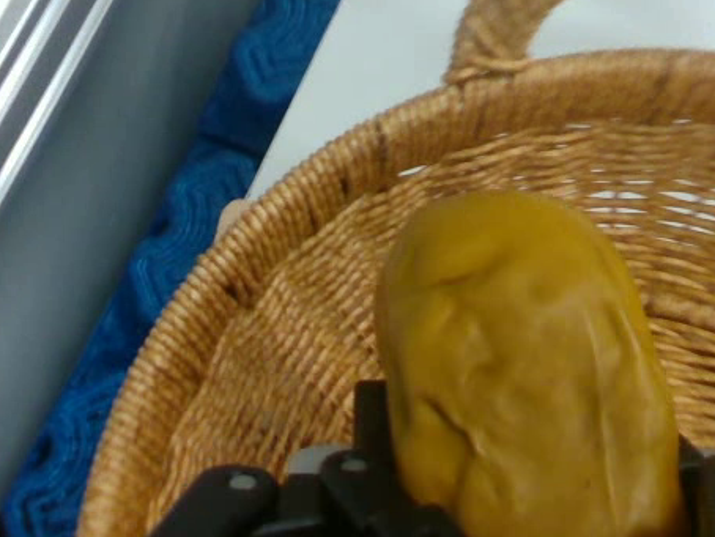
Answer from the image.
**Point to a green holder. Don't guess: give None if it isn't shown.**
None

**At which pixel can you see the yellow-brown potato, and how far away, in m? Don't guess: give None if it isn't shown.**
(526,386), 0.14 metres

